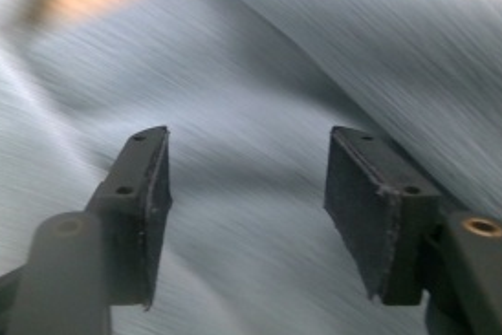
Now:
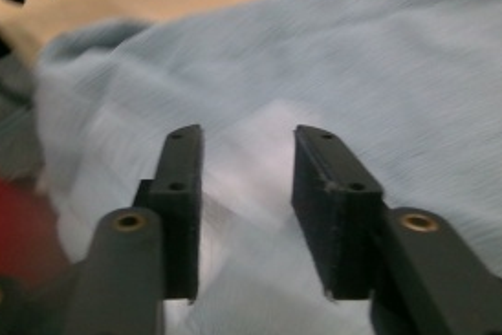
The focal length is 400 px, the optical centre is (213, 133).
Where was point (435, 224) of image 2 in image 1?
on the gripper
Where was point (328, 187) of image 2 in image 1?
on the gripper
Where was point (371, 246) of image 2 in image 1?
on the gripper
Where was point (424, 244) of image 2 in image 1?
on the gripper
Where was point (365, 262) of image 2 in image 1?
on the gripper
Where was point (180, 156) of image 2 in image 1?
on the gripper
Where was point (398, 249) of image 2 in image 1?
on the gripper
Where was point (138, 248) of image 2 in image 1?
on the gripper
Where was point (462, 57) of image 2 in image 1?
hidden
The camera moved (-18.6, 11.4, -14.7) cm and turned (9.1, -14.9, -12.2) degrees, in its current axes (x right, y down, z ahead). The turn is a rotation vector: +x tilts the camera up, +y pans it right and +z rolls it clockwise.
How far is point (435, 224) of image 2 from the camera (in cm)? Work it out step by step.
Same point in image 1: it moves with the camera, so can't triangulate
Estimated depth ≈ 6.8 cm
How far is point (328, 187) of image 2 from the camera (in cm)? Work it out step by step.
Same point in image 1: it moves with the camera, so can't triangulate
Estimated depth ≈ 7.8 cm
